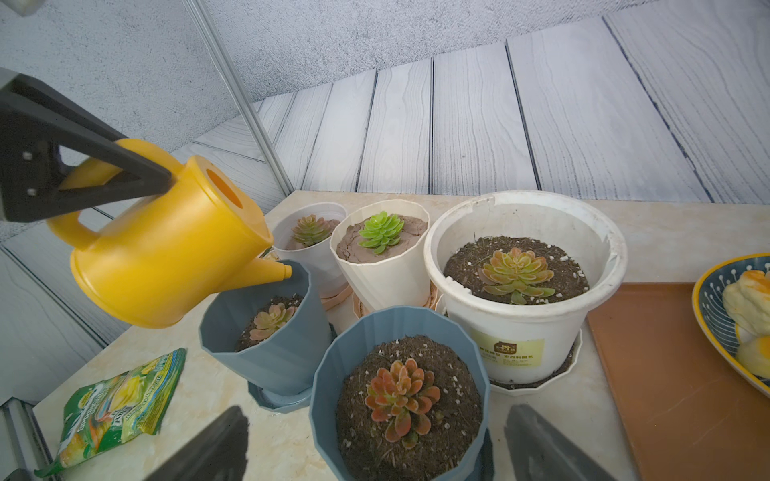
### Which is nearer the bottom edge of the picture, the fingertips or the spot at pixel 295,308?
the fingertips

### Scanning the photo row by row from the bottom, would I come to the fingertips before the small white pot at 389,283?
yes

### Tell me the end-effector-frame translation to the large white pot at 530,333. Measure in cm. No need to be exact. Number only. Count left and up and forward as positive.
(-12, -6, 11)

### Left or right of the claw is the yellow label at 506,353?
right

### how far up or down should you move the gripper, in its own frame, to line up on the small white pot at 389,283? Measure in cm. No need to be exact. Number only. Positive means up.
-8

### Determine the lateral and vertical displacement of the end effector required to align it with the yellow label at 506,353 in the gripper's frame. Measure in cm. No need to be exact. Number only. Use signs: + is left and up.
(-12, -10)

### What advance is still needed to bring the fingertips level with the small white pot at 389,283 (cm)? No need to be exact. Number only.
21

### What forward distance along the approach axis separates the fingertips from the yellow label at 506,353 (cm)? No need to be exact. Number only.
13

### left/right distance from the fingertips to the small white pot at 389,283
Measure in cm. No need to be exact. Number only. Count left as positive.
-1

